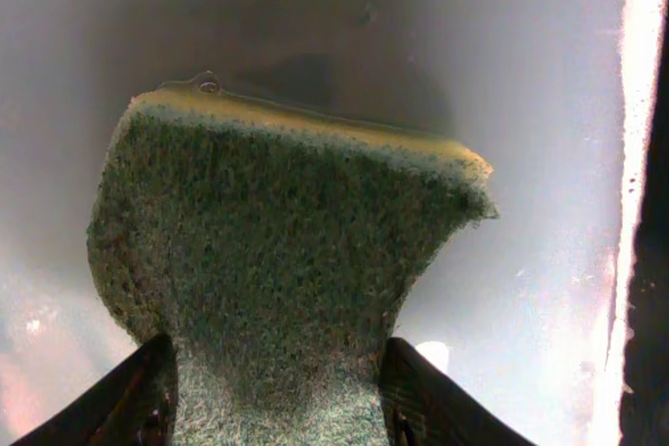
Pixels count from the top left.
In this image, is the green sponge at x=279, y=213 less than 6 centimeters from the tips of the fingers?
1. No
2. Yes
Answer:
2.
